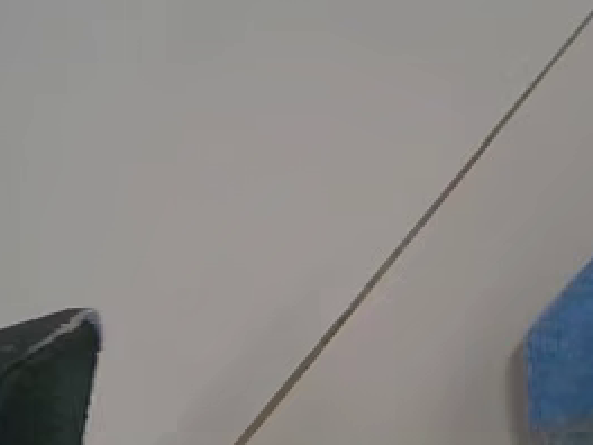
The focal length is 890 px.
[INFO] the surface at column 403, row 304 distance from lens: 19.0 centimeters
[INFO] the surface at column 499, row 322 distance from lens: 18.1 centimeters
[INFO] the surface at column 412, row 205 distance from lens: 20.9 centimeters
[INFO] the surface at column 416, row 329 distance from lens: 18.5 centimeters
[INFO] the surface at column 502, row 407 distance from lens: 16.7 centimeters
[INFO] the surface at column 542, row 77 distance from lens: 23.0 centimeters
